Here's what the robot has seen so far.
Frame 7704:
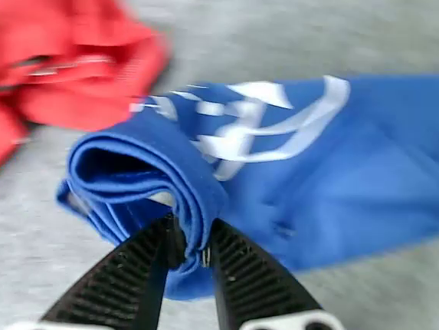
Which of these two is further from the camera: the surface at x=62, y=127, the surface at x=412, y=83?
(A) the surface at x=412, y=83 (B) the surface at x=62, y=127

B

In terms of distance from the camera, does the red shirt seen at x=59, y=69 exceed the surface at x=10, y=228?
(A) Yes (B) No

B

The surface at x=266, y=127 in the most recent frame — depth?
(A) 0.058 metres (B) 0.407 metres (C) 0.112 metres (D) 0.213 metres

D

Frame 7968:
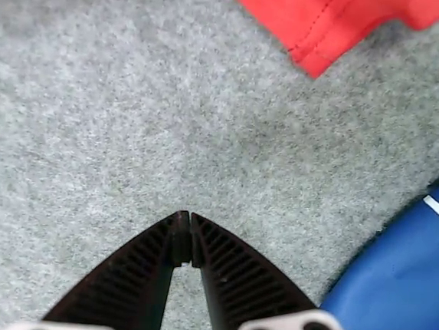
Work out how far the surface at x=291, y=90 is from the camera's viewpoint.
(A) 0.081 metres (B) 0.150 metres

B

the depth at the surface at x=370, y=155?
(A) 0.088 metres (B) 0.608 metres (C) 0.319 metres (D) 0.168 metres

D

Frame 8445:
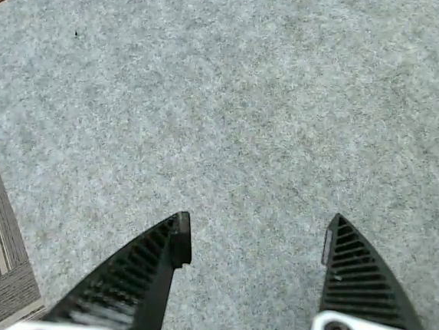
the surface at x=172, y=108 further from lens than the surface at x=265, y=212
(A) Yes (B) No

A

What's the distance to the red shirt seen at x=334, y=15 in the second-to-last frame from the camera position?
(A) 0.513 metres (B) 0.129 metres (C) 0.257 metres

B

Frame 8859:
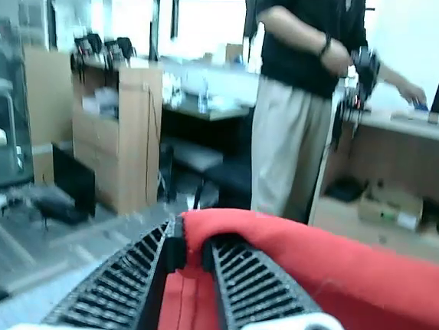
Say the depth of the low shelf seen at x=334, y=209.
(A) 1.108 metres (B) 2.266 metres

A

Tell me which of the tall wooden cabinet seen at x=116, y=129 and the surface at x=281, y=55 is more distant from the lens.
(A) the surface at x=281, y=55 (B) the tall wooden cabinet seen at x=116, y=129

B

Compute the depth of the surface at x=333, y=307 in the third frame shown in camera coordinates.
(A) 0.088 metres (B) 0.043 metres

A

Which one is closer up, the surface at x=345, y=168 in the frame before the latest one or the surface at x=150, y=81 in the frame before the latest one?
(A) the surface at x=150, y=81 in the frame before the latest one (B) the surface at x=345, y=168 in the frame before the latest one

B

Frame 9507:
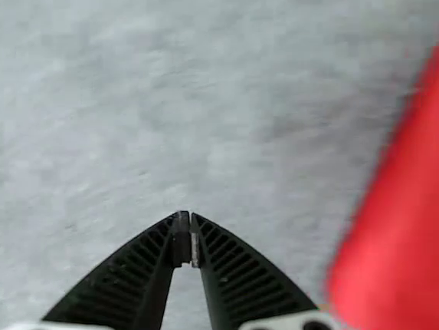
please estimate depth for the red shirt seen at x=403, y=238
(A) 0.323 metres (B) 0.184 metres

B

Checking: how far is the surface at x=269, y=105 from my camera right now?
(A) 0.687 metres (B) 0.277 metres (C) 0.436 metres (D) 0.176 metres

D

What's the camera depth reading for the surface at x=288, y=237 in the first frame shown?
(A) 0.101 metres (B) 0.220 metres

B

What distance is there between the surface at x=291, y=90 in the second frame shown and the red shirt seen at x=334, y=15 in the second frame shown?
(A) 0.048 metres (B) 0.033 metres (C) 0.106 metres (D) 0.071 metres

B

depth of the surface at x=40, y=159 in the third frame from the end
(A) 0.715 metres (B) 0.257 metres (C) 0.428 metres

B

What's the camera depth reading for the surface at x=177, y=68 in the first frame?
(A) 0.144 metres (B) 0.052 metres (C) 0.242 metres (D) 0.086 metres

C

